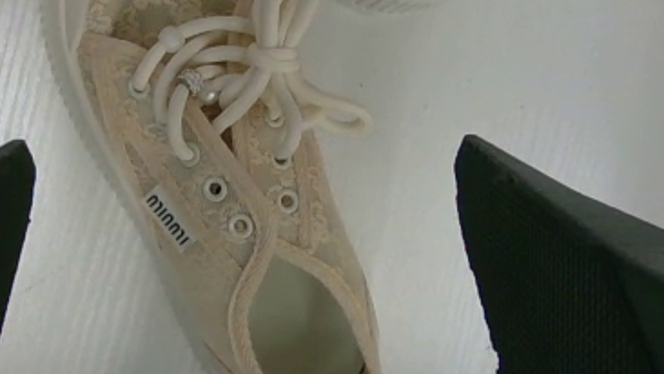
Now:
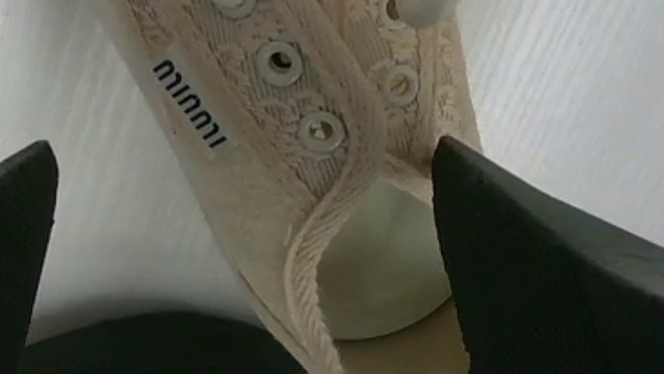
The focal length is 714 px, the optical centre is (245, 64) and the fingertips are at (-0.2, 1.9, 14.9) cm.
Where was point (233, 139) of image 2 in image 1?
[192, 237]
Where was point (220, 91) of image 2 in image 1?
[183, 209]
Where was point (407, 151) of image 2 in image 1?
[296, 241]
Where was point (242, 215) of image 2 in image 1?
[201, 290]
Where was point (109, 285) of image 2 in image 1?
out of view
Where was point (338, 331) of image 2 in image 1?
out of view
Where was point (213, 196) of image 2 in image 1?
[183, 283]
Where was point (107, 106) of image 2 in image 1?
[118, 254]
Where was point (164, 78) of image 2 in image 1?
[152, 206]
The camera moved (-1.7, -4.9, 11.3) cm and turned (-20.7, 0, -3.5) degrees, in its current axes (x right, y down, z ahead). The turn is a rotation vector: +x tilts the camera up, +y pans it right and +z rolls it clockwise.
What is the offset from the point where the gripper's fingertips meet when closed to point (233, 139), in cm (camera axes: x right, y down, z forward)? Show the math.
Same point in image 1: (192, 237)
Lens distortion: small
With the camera's turn undone = (192, 237) rotated by (20.7, 0, 3.5) degrees = (191, -28)
Disparity in y = -28 - 139 = -167 px
Pixels from centre = -28 - 64 = -92 px
Depth = (focal length * move down - pixels from centre * move ahead) / disparity = (714 * (-4.9) - (-92) * 11.3) / (-167) = (-3498.6 - (-1039.6)) / (-167) = -2459 / (-167) = 14.7 cm
Right of the camera = (x - centre x) * depth / focal length = (233 - 245) * 14.7 / 714 = -0.2 cm
Down from the camera = (y - centre y) * depth / focal length = (139 - 64) * 14.7 / 714 = 1.5 cm
Offset = (right, down, depth) - fingertips = (-0.2, 1.5, 14.7) - (-0.2, 1.9, 14.9) = (0.0, -0.4, -0.2) cm
Would closing now pinch that exact spot? yes
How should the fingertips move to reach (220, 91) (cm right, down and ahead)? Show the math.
Same point in image 1: (183, 209)
Lens distortion: small
With the camera's turn undone = (183, 209) rotated by (20.7, 0, 3.5) degrees = (183, -56)
Disparity in y = -56 - 91 = -147 px
Pixels from centre = -56 - 64 = -120 px
Depth = (focal length * move down - pixels from centre * move ahead) / disparity = (714 * (-4.9) - (-120) * 11.3) / (-147) = (-3498.6 - (-1356)) / (-147) = -2142.6 / (-147) = 14.6 cm
Right of the camera = (x - centre x) * depth / focal length = (220 - 245) * 14.6 / 714 = -0.5 cm
Down from the camera = (y - centre y) * depth / focal length = (91 - 64) * 14.6 / 714 = 0.6 cm
Offset = (right, down, depth) - fingertips = (-0.5, 0.6, 14.6) - (-0.2, 1.9, 14.9) = (-0.3, -1.3, -0.3) cm
Would closing now pinch that exact spot? maybe
